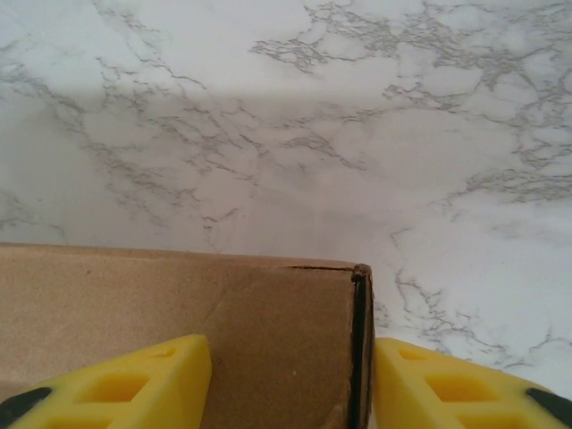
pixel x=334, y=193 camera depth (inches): 10.1
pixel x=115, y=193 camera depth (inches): 11.7
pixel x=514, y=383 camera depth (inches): 2.6
